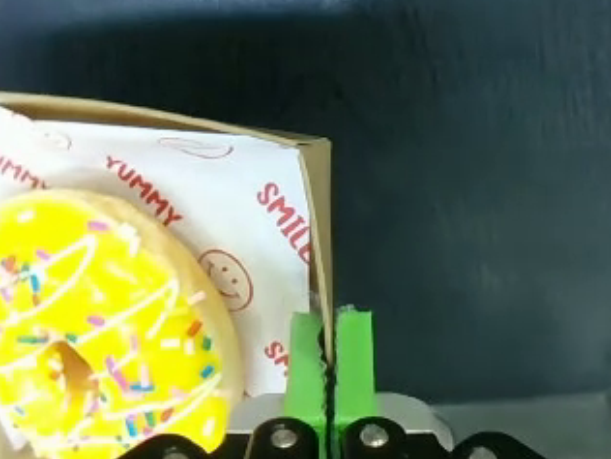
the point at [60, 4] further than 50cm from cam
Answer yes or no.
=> no
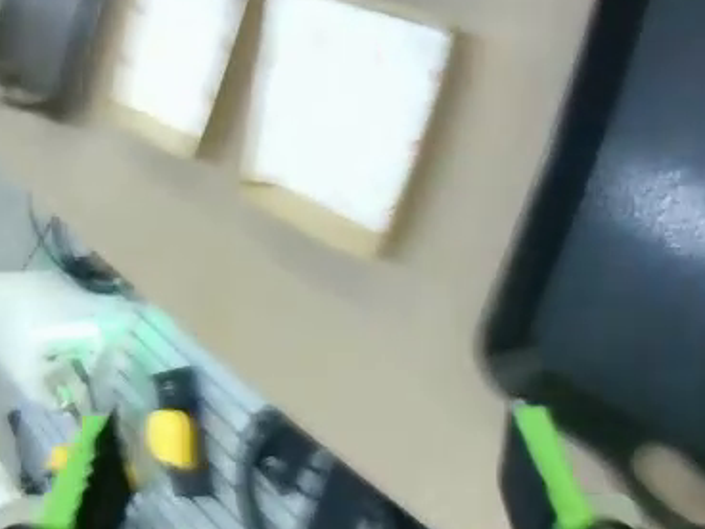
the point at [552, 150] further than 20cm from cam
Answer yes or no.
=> yes
